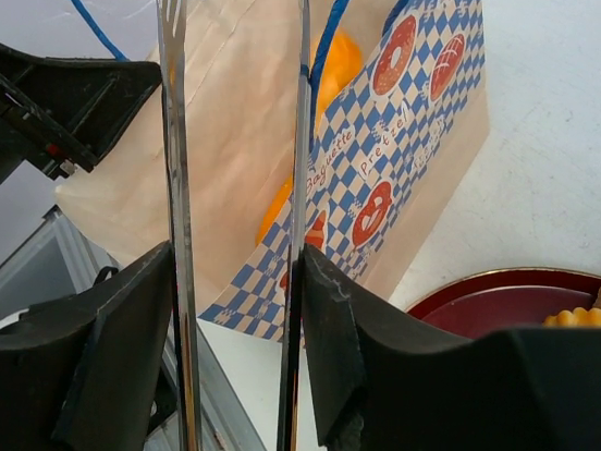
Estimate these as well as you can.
Prompt: If the camera image were accidentally flipped horizontally twice, which side of the gripper would the glossy round orange toy roll at (345,62) be on, right or left?
Response: Right

Prompt: To keep clear of the glossy round orange toy roll at (345,62), should the operator jog the gripper to the right or left, as seen in the camera image?
Response: Left

